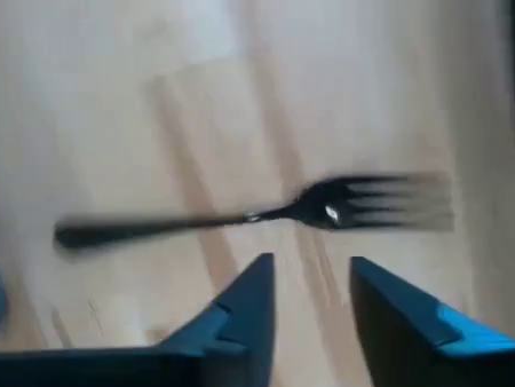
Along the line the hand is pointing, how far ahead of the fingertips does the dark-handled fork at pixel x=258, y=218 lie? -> around 0.055 m
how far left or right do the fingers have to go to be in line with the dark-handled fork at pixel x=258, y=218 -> left by 0.023 m
